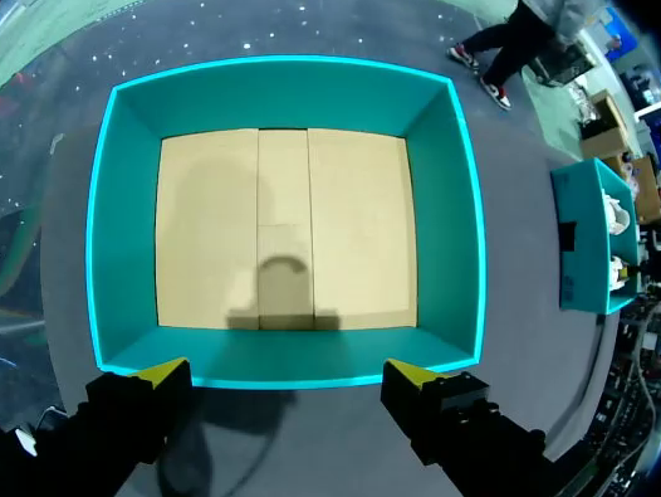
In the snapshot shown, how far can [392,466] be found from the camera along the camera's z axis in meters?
0.339

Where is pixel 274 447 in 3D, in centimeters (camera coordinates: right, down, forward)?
(-7.6, 29.7, 31.2)

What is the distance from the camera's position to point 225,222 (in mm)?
318

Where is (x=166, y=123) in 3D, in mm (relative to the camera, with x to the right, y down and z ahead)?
(-209, -171, 275)

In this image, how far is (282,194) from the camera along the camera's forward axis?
0.331 m

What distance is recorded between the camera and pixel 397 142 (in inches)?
14.26

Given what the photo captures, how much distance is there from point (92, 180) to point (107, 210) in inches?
1.45

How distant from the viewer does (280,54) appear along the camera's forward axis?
1.130 ft

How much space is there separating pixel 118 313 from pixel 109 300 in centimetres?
2.2

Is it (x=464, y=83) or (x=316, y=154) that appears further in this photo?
(x=464, y=83)

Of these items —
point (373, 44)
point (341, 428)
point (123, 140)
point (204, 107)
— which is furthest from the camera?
point (373, 44)

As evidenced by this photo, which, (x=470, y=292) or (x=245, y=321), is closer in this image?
(x=470, y=292)

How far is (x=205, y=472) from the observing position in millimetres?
288

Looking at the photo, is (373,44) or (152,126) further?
(373,44)

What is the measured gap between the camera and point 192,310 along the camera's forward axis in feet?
0.996

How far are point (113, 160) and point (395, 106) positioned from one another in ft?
1.070

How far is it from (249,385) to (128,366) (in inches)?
4.54

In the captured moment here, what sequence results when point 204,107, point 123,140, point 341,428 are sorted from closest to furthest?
point 123,140, point 204,107, point 341,428

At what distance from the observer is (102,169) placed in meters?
0.180

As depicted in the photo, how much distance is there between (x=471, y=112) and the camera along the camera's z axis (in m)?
0.395

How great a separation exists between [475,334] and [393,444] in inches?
10.54

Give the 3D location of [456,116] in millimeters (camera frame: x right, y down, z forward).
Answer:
(136, -139, 233)

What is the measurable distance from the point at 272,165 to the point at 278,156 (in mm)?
15
